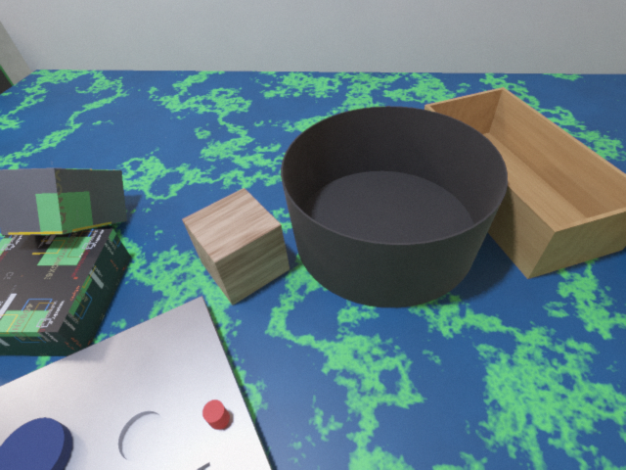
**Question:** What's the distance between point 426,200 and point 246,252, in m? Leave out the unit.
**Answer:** 0.172

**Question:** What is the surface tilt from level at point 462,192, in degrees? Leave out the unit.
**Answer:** 87

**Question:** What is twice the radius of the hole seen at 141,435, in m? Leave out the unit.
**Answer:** 0.027

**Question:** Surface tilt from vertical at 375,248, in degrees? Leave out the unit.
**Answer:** 1

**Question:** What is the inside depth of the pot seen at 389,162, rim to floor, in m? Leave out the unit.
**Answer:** 0.067

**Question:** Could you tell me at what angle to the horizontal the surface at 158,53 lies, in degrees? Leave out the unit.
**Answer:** 90

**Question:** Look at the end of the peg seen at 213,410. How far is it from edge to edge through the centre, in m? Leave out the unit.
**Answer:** 0.012

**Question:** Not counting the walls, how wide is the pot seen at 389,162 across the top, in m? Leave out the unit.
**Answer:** 0.156

